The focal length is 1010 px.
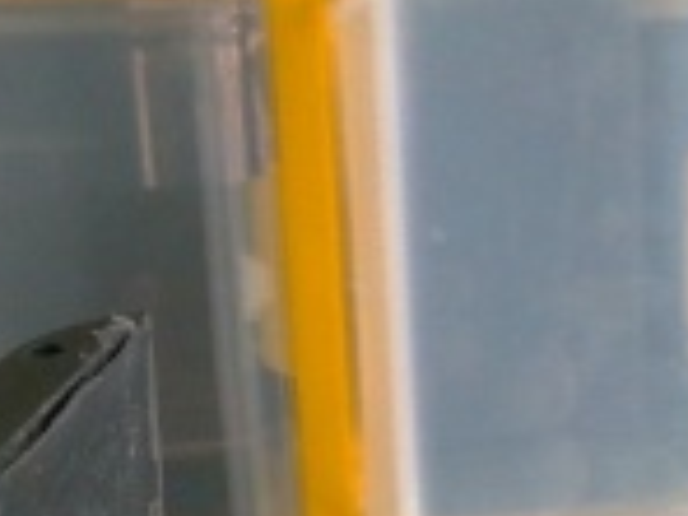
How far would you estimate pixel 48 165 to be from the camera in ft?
0.65

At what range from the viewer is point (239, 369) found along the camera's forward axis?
0.660ft

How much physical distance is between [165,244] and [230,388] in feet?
0.10

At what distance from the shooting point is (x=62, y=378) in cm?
8.6

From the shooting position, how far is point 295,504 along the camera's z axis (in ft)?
0.68

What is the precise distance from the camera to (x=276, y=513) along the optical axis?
0.673 feet

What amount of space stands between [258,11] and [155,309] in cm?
6.1

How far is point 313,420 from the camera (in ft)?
0.67

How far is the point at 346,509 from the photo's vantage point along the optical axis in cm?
21.0

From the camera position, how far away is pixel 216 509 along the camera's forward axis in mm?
209

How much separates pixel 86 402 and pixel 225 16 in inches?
4.82

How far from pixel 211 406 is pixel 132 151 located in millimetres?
53

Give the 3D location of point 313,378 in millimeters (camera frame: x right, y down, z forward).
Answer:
(-6, 24, 203)

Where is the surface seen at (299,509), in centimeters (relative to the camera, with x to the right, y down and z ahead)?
(-0.9, 5.1, 20.7)

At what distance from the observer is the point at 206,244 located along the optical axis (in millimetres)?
201

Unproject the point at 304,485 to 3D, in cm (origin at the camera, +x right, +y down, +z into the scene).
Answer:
(-0.8, 4.6, 20.6)
